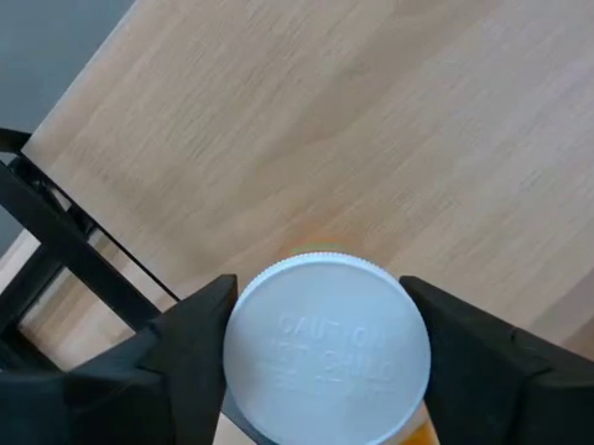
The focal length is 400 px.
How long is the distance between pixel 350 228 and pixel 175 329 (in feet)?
0.313

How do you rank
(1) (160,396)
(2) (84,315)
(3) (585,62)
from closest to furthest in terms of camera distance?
(1) (160,396), (3) (585,62), (2) (84,315)

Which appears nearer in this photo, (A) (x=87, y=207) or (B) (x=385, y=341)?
(B) (x=385, y=341)

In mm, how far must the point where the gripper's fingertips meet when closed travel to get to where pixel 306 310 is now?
24

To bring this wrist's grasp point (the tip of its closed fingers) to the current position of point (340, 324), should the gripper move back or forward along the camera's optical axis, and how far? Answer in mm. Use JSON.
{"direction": "back", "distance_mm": 23}

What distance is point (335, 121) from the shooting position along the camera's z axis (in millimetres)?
150

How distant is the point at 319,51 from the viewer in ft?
0.483

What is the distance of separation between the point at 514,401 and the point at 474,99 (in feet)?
0.389

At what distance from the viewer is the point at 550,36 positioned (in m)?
0.144

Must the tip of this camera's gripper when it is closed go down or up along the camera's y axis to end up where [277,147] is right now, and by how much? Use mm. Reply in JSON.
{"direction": "up", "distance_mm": 48}

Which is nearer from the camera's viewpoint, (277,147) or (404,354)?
(404,354)

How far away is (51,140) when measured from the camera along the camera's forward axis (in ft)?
0.522

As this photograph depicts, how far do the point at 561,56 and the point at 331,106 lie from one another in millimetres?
84

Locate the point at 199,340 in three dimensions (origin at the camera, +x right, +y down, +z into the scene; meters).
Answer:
(-0.018, 0.022, 0.073)

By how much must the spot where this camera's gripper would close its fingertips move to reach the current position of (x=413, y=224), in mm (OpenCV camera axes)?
(36, -19, 43)

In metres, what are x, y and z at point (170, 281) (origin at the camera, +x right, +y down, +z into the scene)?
(-0.052, 0.024, 0.164)

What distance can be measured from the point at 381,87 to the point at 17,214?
0.136 m

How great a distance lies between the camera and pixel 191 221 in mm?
160

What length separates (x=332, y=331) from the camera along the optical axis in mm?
86

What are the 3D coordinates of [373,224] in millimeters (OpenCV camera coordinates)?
(29, 1, 154)

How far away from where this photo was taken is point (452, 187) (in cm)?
15.5

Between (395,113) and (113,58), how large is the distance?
0.361 feet

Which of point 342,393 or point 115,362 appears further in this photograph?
point 342,393

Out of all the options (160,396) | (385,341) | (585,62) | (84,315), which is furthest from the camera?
(84,315)

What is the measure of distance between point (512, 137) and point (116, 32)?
0.155 meters

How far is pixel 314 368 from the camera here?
3.41 inches

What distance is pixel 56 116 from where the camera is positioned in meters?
0.157
